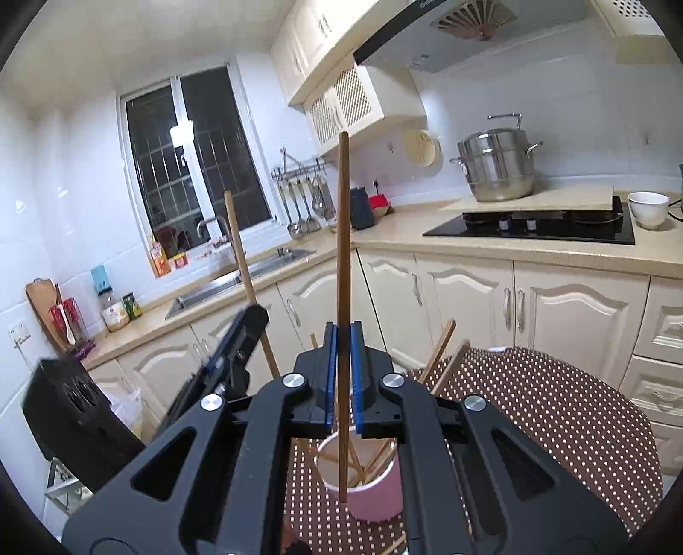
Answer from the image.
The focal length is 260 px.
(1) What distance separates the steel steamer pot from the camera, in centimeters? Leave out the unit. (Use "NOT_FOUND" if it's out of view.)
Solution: 73.9
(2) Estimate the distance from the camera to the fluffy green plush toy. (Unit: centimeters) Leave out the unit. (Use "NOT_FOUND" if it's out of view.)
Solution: NOT_FOUND
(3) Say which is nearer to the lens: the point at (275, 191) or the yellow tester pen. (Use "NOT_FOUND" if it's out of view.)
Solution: NOT_FOUND
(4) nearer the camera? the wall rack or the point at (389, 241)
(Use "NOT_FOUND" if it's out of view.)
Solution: point at (389, 241)
